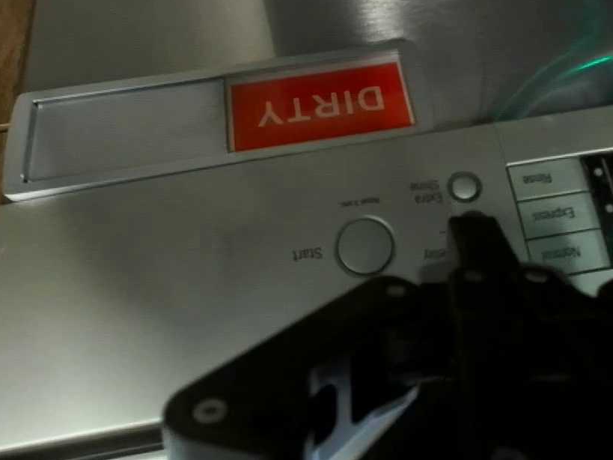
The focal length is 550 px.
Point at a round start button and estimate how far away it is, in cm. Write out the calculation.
Pixel: (365, 246)
Endpoints: (335, 247), (394, 247)
Size in pixels = 394 - 335 = 59 px
Physical size: about 2.2 cm
Depth = focal length * physical size / size in pixels = 550 * 2.2 / 59 = 20.5 cm
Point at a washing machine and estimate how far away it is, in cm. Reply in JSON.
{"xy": [150, 7], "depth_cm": 27.0}
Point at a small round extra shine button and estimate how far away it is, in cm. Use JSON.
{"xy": [465, 187], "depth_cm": 21.1}
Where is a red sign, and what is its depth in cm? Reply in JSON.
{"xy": [321, 107], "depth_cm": 23.6}
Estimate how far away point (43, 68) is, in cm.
25.3
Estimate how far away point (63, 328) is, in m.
0.19
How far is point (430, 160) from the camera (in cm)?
21.6
